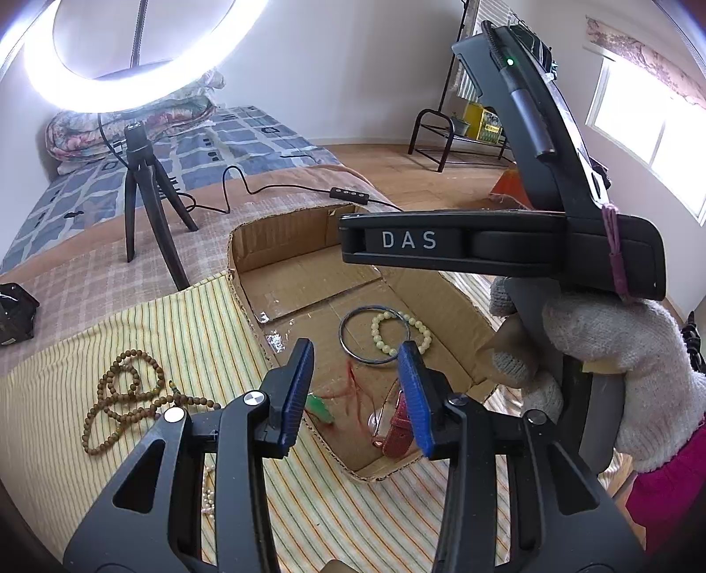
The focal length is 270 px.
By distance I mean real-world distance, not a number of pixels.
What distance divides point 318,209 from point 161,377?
0.821 ft

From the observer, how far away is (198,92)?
687mm

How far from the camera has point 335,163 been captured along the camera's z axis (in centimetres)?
63.6

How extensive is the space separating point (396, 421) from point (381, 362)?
86 mm

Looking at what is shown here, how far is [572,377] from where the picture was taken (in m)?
0.09

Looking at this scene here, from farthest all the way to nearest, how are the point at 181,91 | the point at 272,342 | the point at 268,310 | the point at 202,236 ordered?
the point at 181,91 → the point at 202,236 → the point at 268,310 → the point at 272,342

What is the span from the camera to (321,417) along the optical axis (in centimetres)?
19.2

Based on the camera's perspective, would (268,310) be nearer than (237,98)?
Yes

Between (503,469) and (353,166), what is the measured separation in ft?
5.05

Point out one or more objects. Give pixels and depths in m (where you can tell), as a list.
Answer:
- pearl string (207, 493)
- tripod (155, 209): 0.229 m
- shallow cardboard box (282, 242): 0.309 m
- blue bangle (341, 337)
- brown bead necklace (128, 405)
- cream bead bracelet (426, 335)

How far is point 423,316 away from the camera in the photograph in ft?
0.94

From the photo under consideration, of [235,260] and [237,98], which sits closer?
[235,260]

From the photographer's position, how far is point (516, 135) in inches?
2.80

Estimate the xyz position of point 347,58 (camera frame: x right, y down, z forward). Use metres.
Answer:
(-0.044, -1.376, 1.293)

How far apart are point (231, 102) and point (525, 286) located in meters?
1.63

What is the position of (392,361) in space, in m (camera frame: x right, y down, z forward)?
(0.037, 0.079, 0.247)

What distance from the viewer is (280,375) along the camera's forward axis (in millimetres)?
91

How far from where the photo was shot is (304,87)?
52.43 inches
